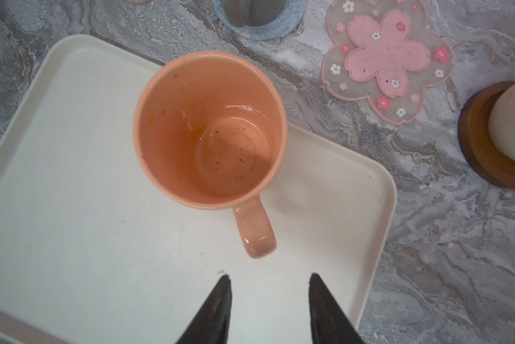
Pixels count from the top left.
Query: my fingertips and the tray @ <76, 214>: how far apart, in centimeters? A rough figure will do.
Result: Close to 22 cm.
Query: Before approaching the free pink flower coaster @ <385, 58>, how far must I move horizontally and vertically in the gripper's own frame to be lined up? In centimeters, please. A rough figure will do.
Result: Move 14 cm to the right and 9 cm up.
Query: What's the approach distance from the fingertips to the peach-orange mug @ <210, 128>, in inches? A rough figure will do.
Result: 5 in.
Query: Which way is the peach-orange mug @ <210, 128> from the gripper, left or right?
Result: Hmm, left.
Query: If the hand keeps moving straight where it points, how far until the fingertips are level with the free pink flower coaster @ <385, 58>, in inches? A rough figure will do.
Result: Estimated 8 in.
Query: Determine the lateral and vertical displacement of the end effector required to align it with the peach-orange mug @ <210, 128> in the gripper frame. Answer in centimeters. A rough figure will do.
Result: To line the gripper up with the peach-orange mug @ <210, 128> in its own frame, it should move 5 cm to the left and 4 cm up.
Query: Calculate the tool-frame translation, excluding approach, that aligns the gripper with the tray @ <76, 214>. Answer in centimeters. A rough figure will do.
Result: To center the tray @ <76, 214> on the tool axis, the gripper moves 19 cm to the left and 4 cm down.
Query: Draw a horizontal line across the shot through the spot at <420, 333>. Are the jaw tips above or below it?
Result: In the shot, the jaw tips are above the spot at <420, 333>.
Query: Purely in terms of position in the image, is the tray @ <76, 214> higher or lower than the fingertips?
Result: In the image, the tray @ <76, 214> appears higher than the fingertips.
